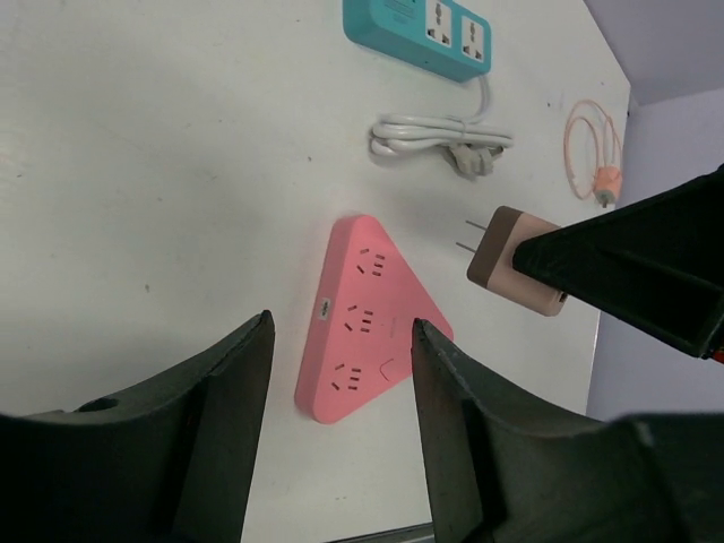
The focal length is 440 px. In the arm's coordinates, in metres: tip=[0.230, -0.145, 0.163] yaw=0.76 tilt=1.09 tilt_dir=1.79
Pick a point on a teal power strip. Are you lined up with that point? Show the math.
Teal power strip: at (424, 28)
Spot straight below the gripper: (168, 299)
Offset right in the picture ~ 0.182 m
Offset up in the picture ~ 0.212 m
Picture right, in the arm's axes = (cos(yaw), sin(yaw)) = (cos(0.76), sin(0.76)) = (0.725, 0.689)
Picture up, in the arm's axes = (-sin(yaw), cos(yaw)) = (-0.689, 0.725)
Move = offset right * picture right + offset up * picture up = 0.182 * (0.725, 0.689) + 0.212 * (-0.689, 0.725) = (-0.014, 0.279) m
New position = tip + move = (0.230, -0.145) + (-0.014, 0.279) = (0.216, 0.134) m
Distance to move = sqrt((-0.014)**2 + 0.279**2) = 0.279 m
Lined up (within 0.02 m)? 0.279 >= 0.02, so no
